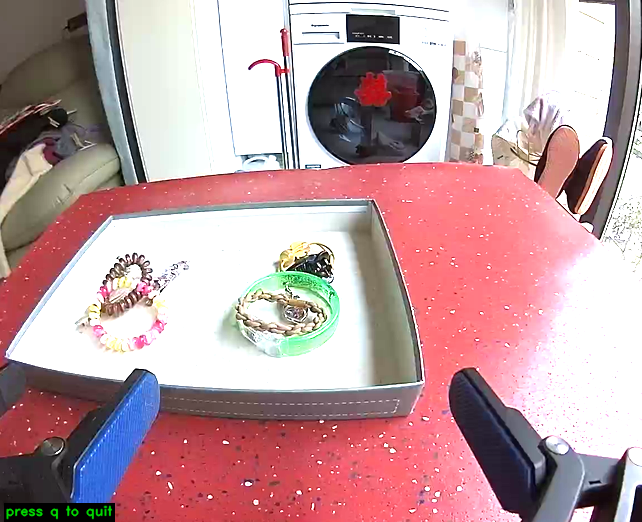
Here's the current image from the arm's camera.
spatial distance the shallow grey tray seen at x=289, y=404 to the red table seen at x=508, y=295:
0.21m
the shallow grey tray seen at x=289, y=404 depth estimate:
0.17m
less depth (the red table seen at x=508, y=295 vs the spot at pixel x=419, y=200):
The red table seen at x=508, y=295
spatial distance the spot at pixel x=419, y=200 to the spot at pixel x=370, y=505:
0.35m
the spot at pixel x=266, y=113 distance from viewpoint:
1.26m
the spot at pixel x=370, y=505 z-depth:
0.14m
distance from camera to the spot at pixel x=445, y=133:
1.27m
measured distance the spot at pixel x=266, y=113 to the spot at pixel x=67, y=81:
0.93m
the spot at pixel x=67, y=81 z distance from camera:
1.05m
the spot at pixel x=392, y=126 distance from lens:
1.24m
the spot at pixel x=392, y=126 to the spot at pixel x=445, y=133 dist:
0.23m
